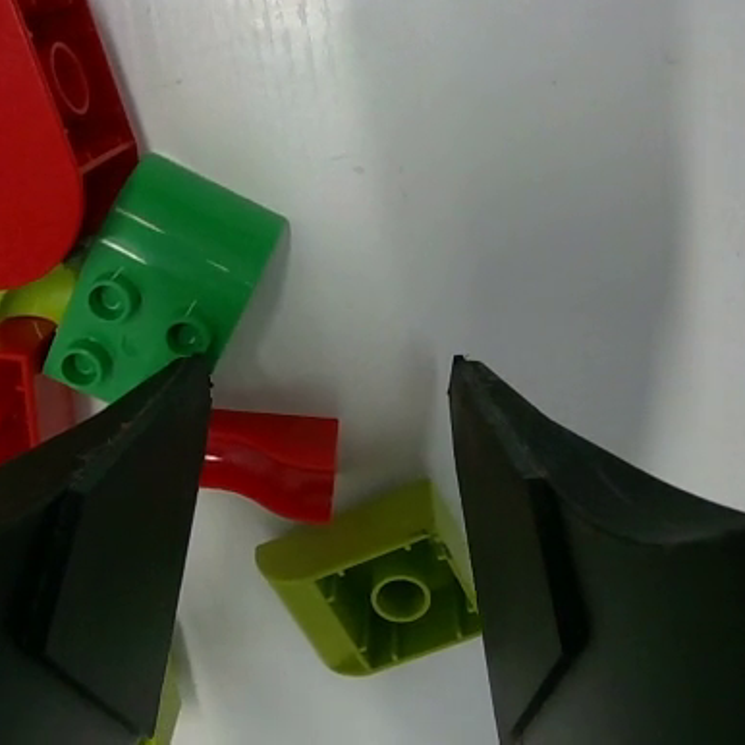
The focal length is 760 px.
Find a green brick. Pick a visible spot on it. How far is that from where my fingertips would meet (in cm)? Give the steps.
Where the fingertips would meet: at (326, 377), depth ≈ 14.9 cm
Green brick: at (377, 585), depth ≈ 16.6 cm
Ahead = object depth - fingertip depth = 16.6 - 14.9 = 1.7 cm
Right of the fingertips ≈ 1.0 cm
Down from the fingertips ≈ 4.8 cm
Distance = √(ahead² + right² + down²) = √(1.7² + 1.0² + 4.8²) = 5.2 cm
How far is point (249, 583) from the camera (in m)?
0.192
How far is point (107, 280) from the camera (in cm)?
13.8
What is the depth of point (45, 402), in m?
0.154
